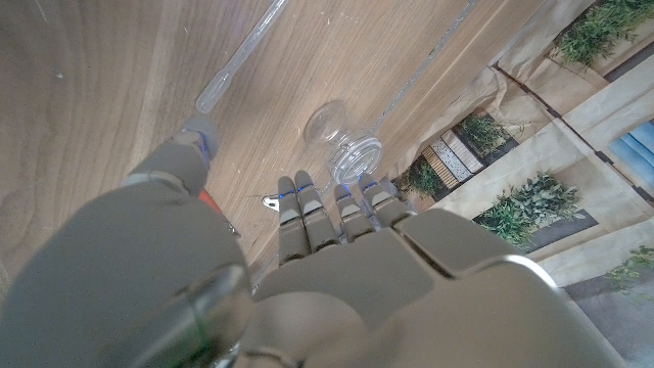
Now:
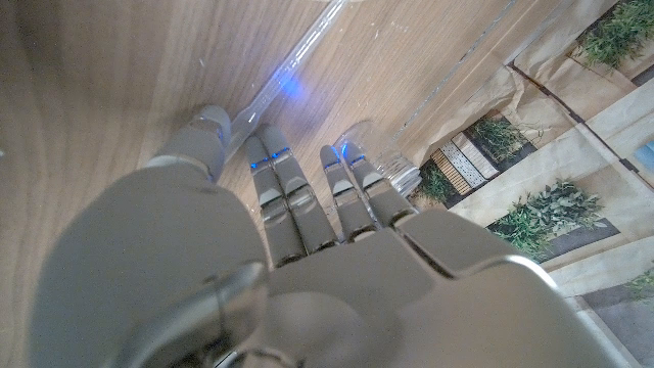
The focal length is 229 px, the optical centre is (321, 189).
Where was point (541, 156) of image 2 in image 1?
[522, 151]
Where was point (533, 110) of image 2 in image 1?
[515, 107]
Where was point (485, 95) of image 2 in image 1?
[472, 94]
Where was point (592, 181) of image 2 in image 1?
[570, 173]
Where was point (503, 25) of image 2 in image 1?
[470, 24]
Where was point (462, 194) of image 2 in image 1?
[449, 188]
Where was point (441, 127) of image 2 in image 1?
[432, 125]
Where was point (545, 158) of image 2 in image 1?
[526, 152]
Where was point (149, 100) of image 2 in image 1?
[150, 53]
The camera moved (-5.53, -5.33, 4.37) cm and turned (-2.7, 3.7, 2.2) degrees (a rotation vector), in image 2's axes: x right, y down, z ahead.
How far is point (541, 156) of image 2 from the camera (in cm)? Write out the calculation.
In image 1: (522, 151)
Lens distortion: small
Without the rotation = (522, 151) rotated by (2.7, -3.7, -2.2) degrees = (497, 135)
Parallax in x = 497 - 541 = -44 px
Pixels from centre = 497 - 321 = 176 px
Depth = (focal length · move right - pixels from centre · move ahead) / parallax = (229 · (-5.53) - 176 · 4.37) / (-44) = (-1266.37 - 769.12) / (-44) = -2035.49 / (-44) = 46.3 cm
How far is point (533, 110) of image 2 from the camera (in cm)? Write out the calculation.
In image 1: (515, 107)
Lens distortion: small, but non-square pixels can throw off triangulation
Depth by eye ≈ 47.1 cm
